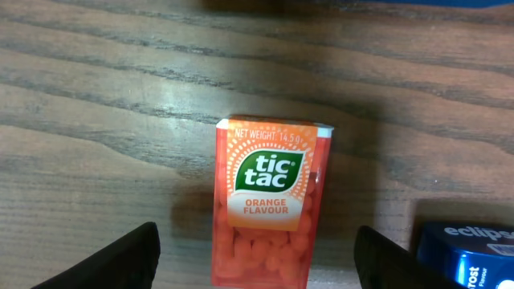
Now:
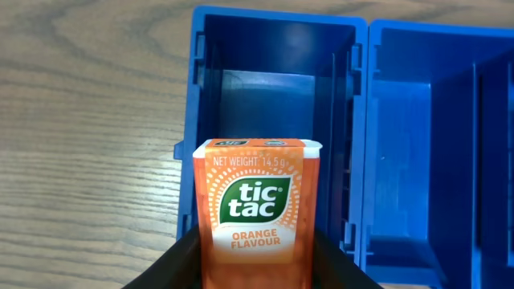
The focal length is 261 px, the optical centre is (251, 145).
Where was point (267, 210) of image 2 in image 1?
moved
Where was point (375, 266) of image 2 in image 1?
out of view
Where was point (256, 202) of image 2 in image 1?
moved
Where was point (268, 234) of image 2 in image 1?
moved
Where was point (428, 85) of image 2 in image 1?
out of view
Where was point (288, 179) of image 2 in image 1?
moved
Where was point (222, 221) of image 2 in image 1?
moved
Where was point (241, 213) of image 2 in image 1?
moved
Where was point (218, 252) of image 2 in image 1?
moved
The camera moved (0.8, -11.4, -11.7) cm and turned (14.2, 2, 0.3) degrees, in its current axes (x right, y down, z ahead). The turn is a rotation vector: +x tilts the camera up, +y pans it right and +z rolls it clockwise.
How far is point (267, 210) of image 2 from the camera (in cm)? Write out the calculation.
Same point in image 1: it moved, so can't triangulate
Estimated depth ≈ 7.5 cm
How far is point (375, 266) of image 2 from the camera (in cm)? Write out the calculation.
Same point in image 1: out of view, so can't triangulate
Estimated depth ≈ 19.2 cm
